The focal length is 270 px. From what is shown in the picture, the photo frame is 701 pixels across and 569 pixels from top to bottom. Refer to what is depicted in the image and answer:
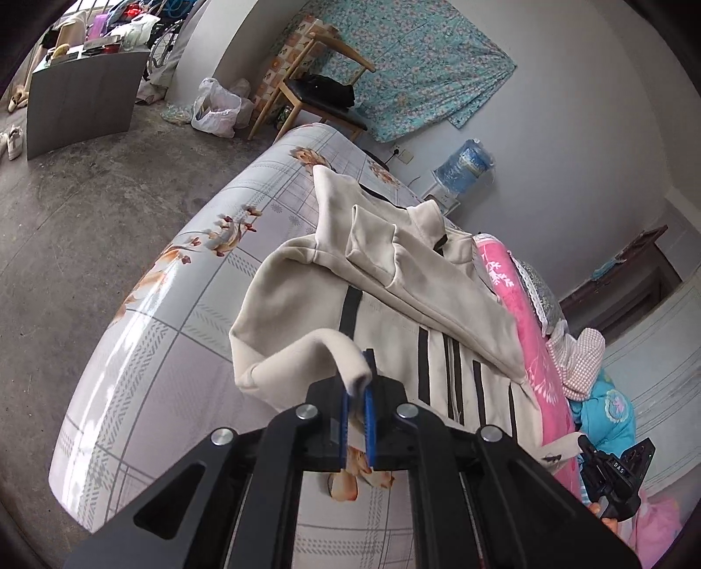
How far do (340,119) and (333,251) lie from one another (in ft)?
3.472

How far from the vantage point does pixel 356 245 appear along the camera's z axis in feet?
1.003

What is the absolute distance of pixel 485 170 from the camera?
1523 mm

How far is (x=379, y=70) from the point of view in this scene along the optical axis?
1.281 metres

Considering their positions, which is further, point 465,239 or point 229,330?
point 465,239

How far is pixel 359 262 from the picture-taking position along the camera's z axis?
293mm

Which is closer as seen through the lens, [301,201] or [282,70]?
[301,201]

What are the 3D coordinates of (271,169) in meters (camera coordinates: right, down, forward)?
(-0.109, -0.172, 0.331)

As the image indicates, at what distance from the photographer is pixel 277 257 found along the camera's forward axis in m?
0.230

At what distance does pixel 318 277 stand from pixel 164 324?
0.151 meters

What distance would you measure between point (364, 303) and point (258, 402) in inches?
6.00

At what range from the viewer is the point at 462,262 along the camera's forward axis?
51.8 centimetres

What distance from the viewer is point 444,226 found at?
1.620 feet

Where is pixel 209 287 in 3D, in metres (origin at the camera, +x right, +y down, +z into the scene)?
(-0.109, -0.006, 0.189)

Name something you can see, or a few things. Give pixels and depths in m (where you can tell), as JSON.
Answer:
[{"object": "plastic bag", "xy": [215, 111], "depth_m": 0.986}, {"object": "water jug", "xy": [466, 168]}, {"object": "cream zip-up jacket", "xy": [394, 306], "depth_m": 0.312}, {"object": "bed", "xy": [175, 306], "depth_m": 0.164}, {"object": "wooden chair", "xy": [318, 104], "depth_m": 0.929}]

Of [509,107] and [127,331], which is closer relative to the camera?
[127,331]

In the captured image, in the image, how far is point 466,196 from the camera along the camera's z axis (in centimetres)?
183.7

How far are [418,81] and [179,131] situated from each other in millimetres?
1455
